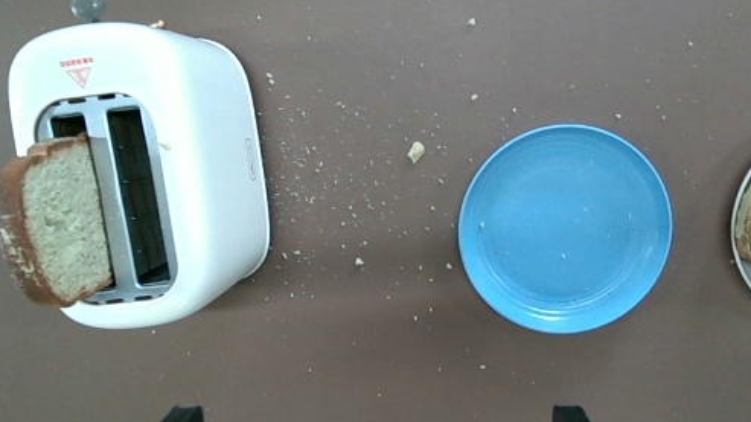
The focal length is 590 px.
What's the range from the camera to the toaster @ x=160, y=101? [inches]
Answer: 16.0 in
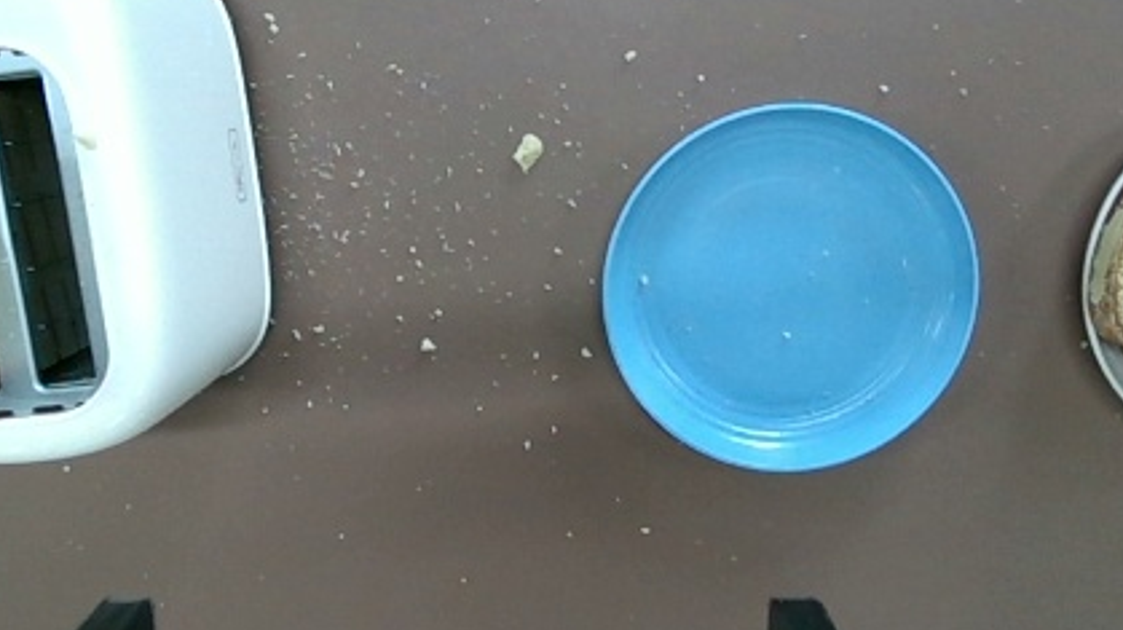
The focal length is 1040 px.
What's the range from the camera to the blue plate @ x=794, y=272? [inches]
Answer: 22.1 in
